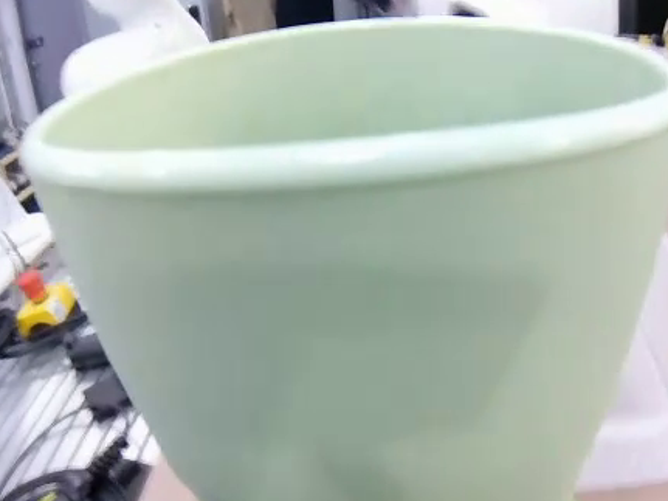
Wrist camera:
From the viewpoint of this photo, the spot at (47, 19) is 13 feet away.
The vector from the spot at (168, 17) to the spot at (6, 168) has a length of 8 feet.
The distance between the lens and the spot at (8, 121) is 10 feet.
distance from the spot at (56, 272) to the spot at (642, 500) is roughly 3 feet
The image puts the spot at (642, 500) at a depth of 1 foot.
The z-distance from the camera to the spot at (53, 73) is 13 feet.
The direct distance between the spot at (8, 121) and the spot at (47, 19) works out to 5 feet.
